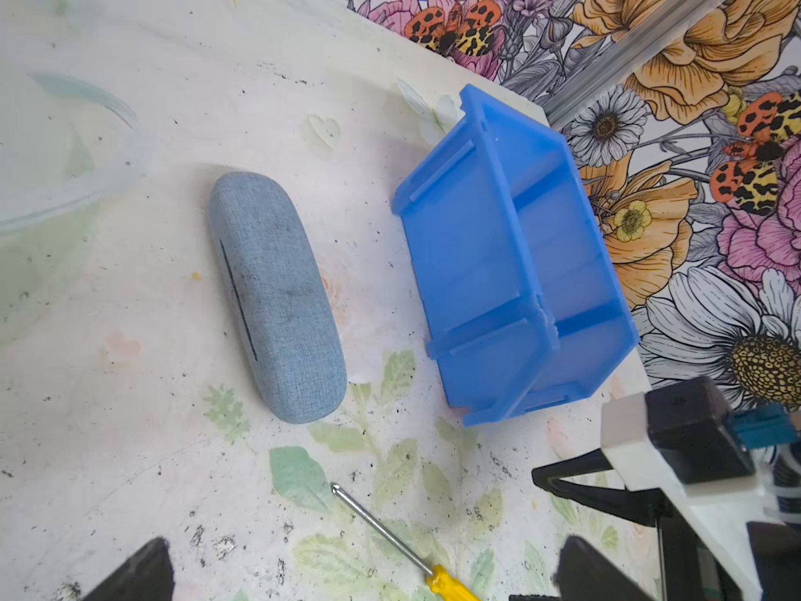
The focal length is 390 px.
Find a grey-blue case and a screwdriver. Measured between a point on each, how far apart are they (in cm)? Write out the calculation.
Grey-blue case: at (266, 259), depth ≈ 24.0 cm
Screwdriver: at (446, 587), depth ≈ 27.3 cm
Offset in the image plane ≈ 23.6 cm
Depth offset = 27.3 - 24.0 = 3.3 cm
Straight-line distance = sqrt(offset in the image plane^2 + depth offset^2) = sqrt(23.6^2 + 3.3^2) = 23.8 cm
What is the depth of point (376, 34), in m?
0.464
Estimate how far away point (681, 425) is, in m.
0.156
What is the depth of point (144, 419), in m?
0.212
